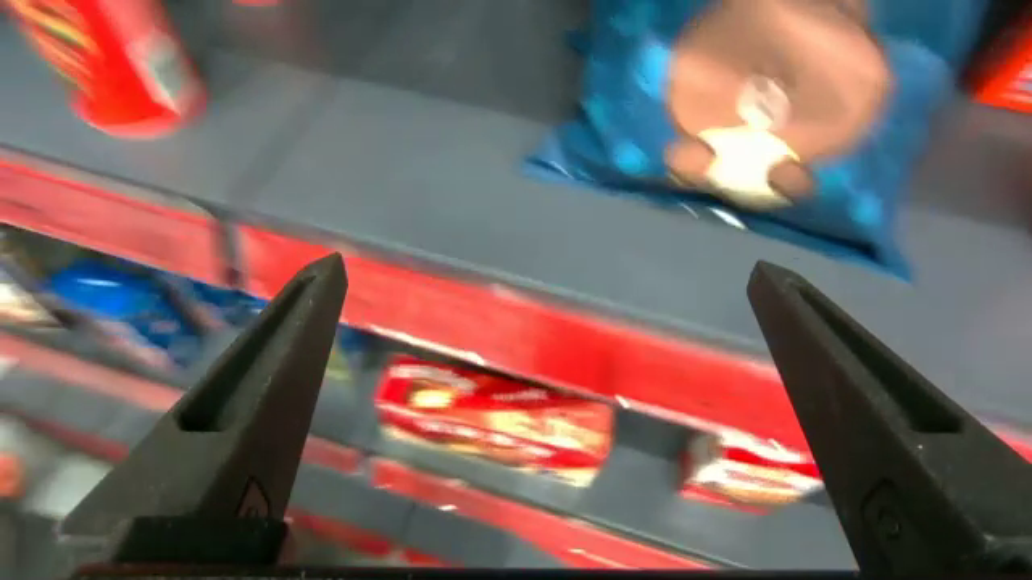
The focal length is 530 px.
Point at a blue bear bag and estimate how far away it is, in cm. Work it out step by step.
Location: (744, 123)
Endpoints: (585, 38), (928, 133)
Span in the image = √((928 − 585)² + (133 − 38)²) = 356 px
Actual span ≈ 15.9 cm
Distance from the camera = focal length × actual span ÷ span in the image = 530 × 15.9 ÷ 356 = 23.7 cm
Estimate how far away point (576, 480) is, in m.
0.591
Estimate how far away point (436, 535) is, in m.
0.689
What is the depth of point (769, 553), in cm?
57.4
